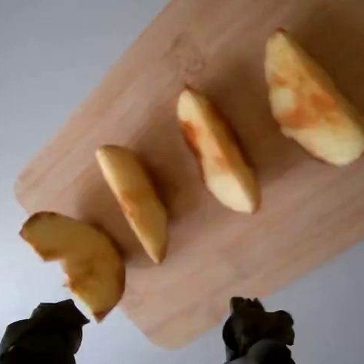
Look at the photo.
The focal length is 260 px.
Any idea how far pixel (x=297, y=29) is from pixel (x=66, y=206) in inches? A rough figure will do.
Roughly 8 inches.
What's the distance from my viewpoint to pixel (x=20, y=195) in inches? A rough figure will do.
9 inches, roughly.
From the camera, how far is pixel (x=255, y=251) in inches? A rough figure will do.
It's roughly 8 inches from the lens.
Identify the one closer to the camera: pixel (x=337, y=198) or pixel (x=66, y=206).
Pixel (x=337, y=198) is closest.
Pixel (x=282, y=15) vs pixel (x=64, y=94), which is nearer the lens?
Pixel (x=282, y=15), I think.
What's the z-distance of pixel (x=297, y=29) from the camera in inches? A rough figure will do.
Around 6 inches.
I want to know how far pixel (x=282, y=15) is from pixel (x=64, y=94). Use inches. A rough figure will do.
Just about 6 inches.
Estimate, in the real 3D scene, the distance from pixel (x=255, y=251) to pixel (x=20, y=195). Use inches. A rough figure will do.
About 8 inches, straight-line.
